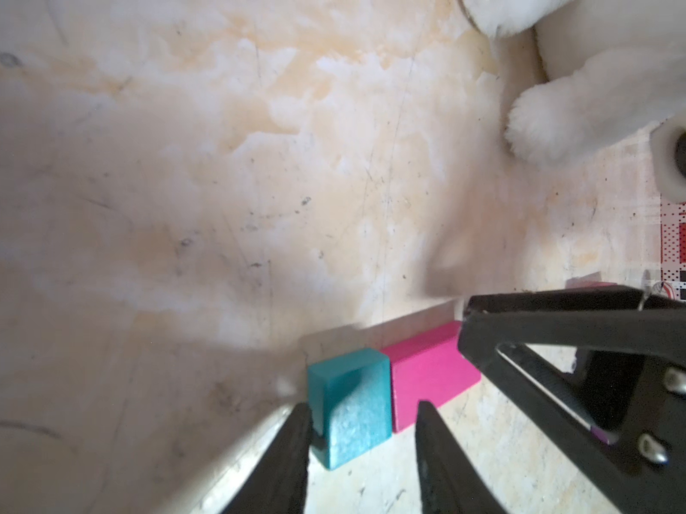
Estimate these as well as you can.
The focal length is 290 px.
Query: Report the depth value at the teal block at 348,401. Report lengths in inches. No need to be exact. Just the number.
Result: 4
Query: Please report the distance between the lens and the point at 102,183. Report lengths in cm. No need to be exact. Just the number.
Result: 8
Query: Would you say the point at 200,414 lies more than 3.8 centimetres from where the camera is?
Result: Yep.
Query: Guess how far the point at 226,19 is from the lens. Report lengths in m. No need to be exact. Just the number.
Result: 0.09
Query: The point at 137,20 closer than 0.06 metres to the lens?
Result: Nope.
